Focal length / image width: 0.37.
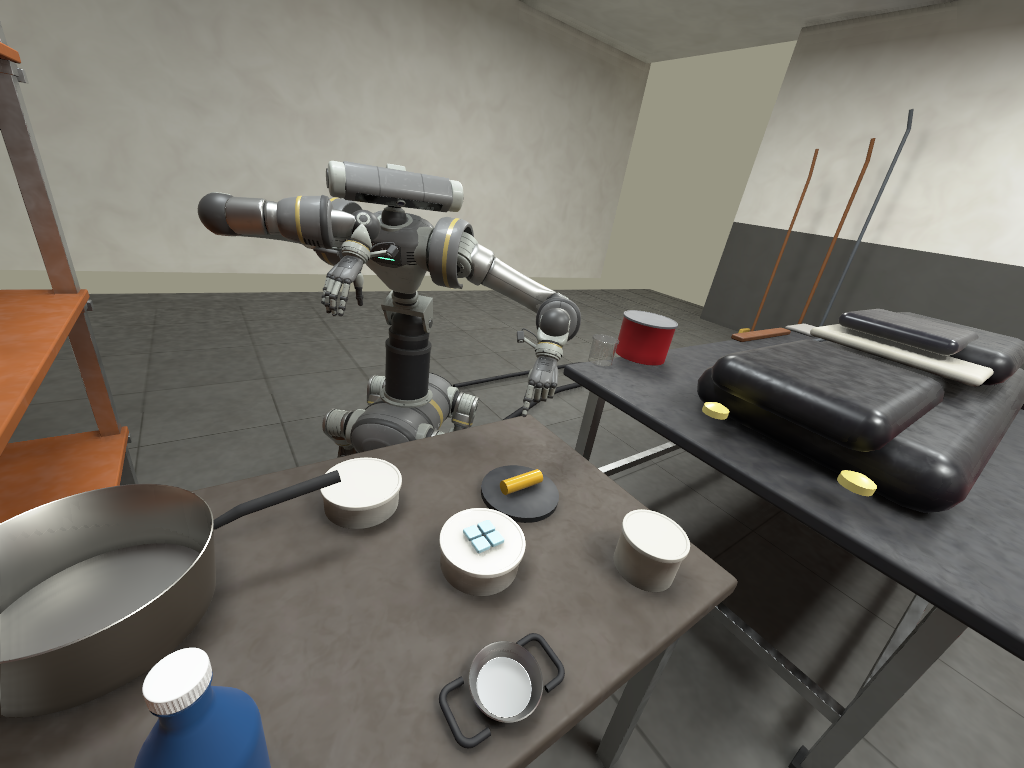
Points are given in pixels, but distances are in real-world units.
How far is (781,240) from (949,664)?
5.10 meters

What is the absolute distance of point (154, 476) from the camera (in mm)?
1797

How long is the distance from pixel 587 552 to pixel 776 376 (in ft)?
2.48

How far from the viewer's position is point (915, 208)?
4.28 m

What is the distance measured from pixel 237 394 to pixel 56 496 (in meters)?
1.39

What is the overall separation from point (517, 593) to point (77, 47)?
18.592 feet

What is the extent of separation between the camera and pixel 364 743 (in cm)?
49.9

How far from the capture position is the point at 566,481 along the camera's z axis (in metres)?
1.02

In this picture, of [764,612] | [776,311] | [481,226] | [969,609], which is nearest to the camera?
[969,609]

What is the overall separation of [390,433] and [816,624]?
5.877 feet

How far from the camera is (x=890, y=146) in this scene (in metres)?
4.37

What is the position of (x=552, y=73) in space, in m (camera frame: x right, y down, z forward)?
(0.589, -4.515, 5.988)

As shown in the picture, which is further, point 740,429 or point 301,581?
point 740,429

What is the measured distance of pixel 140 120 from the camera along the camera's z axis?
389.6cm

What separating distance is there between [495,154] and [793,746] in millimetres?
6617

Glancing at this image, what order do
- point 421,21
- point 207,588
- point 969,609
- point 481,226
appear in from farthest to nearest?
point 481,226 → point 421,21 → point 969,609 → point 207,588

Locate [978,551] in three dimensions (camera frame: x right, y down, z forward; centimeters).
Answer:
(103.4, 37.1, 91.3)

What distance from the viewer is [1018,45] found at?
3.63 meters

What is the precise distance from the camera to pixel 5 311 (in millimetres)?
1057

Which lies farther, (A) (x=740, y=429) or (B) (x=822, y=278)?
(B) (x=822, y=278)

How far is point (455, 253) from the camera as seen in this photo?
1.12 meters

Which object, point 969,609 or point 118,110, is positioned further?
point 118,110

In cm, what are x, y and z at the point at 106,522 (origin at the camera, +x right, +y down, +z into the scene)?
(-64.4, 22.0, 65.4)
